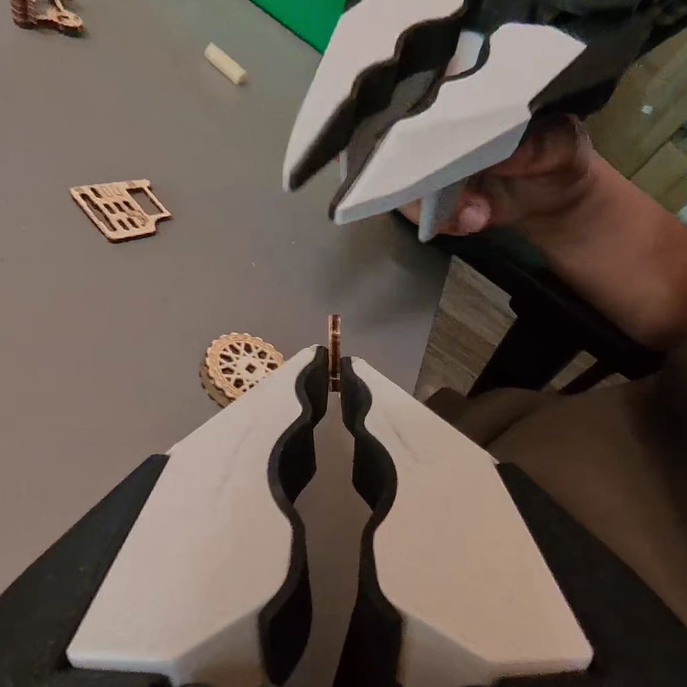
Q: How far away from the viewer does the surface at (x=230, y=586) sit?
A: The surface at (x=230, y=586) has a depth from the camera of 6.9 cm.
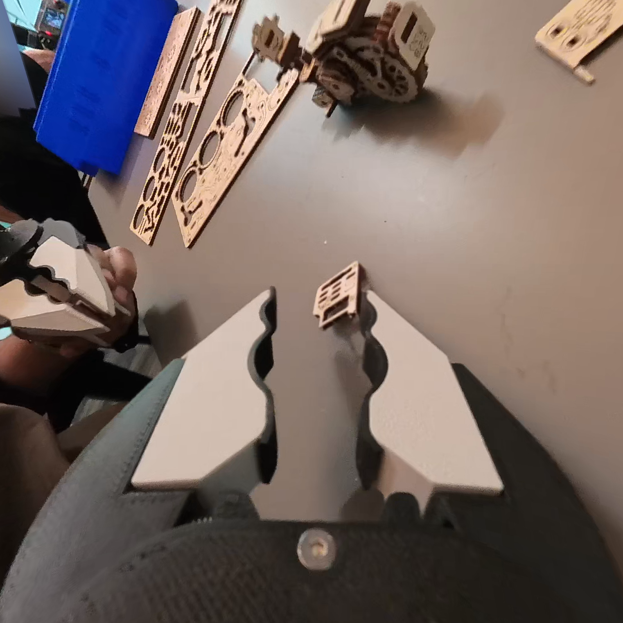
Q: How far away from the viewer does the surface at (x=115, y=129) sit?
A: The surface at (x=115, y=129) has a depth from the camera of 52.2 cm.
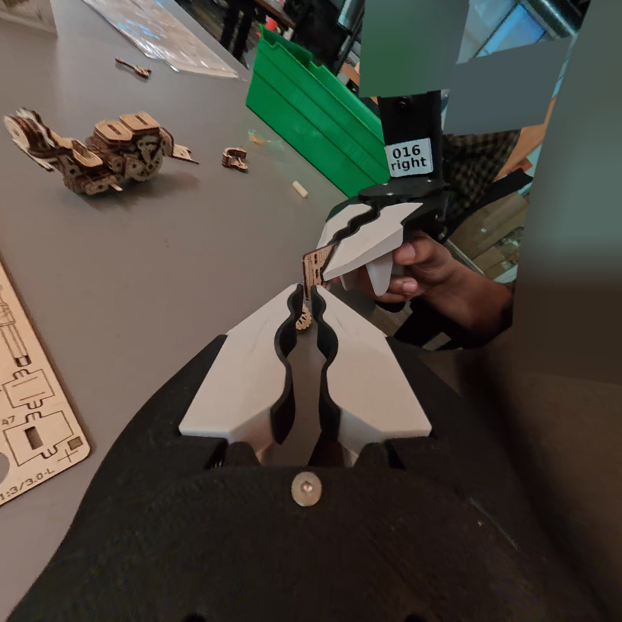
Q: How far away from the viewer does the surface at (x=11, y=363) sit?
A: The surface at (x=11, y=363) has a depth from the camera of 11.6 cm.
